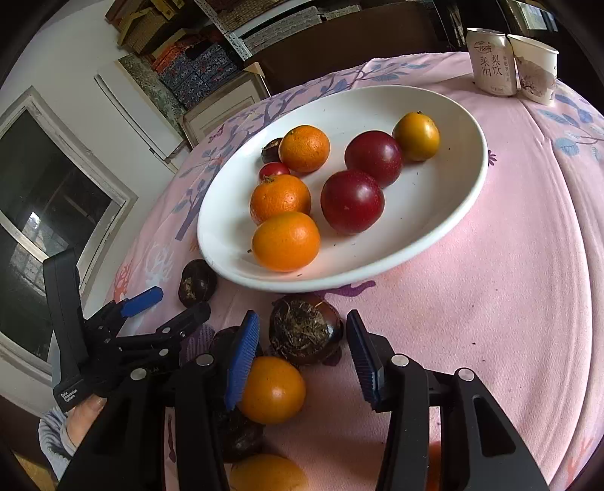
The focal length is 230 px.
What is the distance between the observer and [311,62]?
2.560ft

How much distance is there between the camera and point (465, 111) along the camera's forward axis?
0.121 m

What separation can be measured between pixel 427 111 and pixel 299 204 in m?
0.157

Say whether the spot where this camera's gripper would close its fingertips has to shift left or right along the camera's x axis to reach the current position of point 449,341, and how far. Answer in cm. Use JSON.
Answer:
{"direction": "right", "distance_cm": 7.2}

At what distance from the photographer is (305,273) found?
0.139 meters

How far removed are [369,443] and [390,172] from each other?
0.519 feet

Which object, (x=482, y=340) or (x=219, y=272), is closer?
(x=482, y=340)

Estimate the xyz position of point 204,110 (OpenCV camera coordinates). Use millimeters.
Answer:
(-563, -837, 1046)

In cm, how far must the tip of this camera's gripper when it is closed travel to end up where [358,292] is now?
3.5

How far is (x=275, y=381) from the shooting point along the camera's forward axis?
0.096 metres

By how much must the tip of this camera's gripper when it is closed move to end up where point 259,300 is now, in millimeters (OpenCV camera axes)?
(-33, -6, 37)

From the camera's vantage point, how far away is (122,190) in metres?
0.985

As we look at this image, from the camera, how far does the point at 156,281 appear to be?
0.867 feet

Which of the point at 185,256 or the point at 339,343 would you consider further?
the point at 185,256

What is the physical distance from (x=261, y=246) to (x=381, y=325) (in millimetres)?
80

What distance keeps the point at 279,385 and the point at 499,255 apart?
13.8 cm

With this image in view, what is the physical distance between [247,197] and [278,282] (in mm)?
147

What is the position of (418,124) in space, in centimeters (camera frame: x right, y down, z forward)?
(8.0, -9.2, 12.8)

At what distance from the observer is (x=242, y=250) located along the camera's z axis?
0.179m

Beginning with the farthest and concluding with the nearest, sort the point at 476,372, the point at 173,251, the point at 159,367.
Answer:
the point at 173,251, the point at 159,367, the point at 476,372

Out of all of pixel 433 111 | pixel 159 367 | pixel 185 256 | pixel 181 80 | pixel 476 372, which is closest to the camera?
pixel 476 372

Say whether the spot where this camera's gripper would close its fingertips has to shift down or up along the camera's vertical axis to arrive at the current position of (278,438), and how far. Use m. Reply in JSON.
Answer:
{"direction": "down", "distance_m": 0.069}

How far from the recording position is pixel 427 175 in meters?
0.144

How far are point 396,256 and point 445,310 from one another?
0.152 ft

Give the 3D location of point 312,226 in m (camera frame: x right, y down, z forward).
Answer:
(0.005, -0.017, 0.129)

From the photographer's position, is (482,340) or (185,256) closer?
(482,340)

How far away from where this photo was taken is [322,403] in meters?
0.108
